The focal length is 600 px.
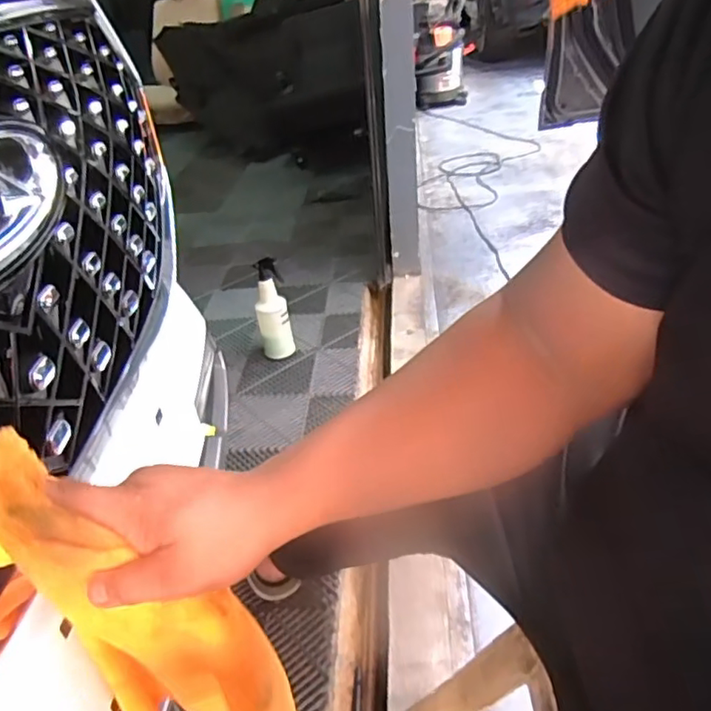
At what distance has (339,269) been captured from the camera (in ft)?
7.101

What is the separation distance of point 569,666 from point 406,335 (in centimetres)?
131.9

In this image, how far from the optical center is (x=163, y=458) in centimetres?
99.8

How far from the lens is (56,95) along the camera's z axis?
1.586 feet

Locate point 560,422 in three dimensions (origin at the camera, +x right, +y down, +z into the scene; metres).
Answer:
(0.129, 0.043, 0.390)

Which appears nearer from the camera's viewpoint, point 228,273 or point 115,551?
point 115,551

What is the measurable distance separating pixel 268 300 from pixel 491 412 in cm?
125.3

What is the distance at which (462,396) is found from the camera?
0.399 metres

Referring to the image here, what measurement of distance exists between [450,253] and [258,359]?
2.960ft

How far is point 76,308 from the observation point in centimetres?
50.5

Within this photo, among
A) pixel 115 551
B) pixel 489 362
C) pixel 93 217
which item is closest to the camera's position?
pixel 115 551

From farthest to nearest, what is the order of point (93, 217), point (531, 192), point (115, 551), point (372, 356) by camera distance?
point (531, 192) > point (372, 356) > point (93, 217) > point (115, 551)

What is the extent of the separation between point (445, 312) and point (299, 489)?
5.023 feet

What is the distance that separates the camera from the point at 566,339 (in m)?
0.361

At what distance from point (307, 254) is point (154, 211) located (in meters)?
1.600

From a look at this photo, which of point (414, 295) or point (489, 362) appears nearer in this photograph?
point (489, 362)

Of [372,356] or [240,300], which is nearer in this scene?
[372,356]

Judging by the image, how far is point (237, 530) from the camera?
13.87 inches

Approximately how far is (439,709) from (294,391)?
35.19 inches

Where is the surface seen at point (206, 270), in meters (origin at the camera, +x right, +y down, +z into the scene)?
(-0.557, -0.319, 2.184)

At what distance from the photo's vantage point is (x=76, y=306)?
50.4cm

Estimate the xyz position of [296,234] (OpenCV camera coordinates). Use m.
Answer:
(-0.264, -0.527, 2.589)

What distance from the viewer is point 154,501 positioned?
0.347 meters
